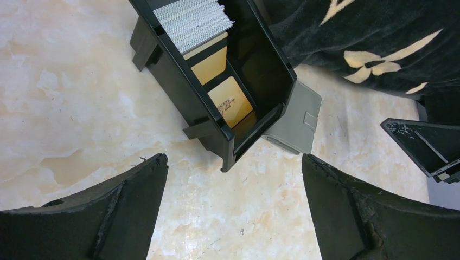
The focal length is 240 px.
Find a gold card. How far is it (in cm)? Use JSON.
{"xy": [227, 96], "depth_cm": 30.2}
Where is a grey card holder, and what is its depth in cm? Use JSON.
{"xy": [289, 135], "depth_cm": 32.7}
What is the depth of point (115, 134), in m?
0.23
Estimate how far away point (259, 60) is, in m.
0.28
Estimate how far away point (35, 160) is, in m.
0.19
